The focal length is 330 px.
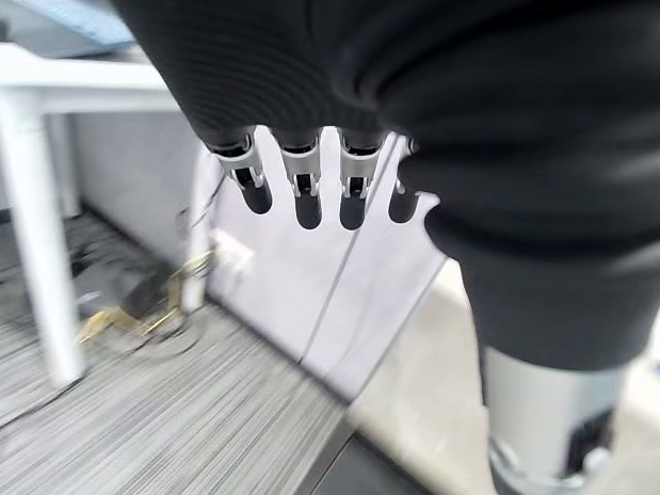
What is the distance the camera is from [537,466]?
0.097 m

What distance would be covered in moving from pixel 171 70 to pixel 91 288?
0.997 meters

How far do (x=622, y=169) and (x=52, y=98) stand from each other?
62.1cm

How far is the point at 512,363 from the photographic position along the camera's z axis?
8.7 centimetres

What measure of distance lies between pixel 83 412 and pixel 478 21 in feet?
3.013

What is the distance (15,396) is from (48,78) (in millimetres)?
642

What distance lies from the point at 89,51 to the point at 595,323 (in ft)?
2.153

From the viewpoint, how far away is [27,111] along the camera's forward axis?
1.521 ft

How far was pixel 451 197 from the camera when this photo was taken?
0.323ft

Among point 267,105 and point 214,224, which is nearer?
point 267,105

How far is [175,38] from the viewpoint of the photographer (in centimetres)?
8.1

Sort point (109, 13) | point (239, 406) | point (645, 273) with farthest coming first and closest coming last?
point (239, 406) > point (109, 13) > point (645, 273)

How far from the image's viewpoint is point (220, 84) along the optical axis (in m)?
0.094

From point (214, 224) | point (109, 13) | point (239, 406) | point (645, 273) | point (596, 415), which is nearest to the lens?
point (645, 273)

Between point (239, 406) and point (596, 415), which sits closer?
point (596, 415)

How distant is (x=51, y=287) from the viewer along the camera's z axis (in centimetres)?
63.9

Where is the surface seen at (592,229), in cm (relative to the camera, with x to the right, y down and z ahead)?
(4.9, -0.3, 6.2)

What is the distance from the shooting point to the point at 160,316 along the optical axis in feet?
3.038

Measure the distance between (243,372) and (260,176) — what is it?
805mm

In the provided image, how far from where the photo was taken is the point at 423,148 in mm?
94

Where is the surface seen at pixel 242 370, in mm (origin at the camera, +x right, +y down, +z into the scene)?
(-236, 332, 876)

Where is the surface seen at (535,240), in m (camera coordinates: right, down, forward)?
(0.045, -0.001, 0.074)

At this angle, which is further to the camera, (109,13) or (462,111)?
(109,13)
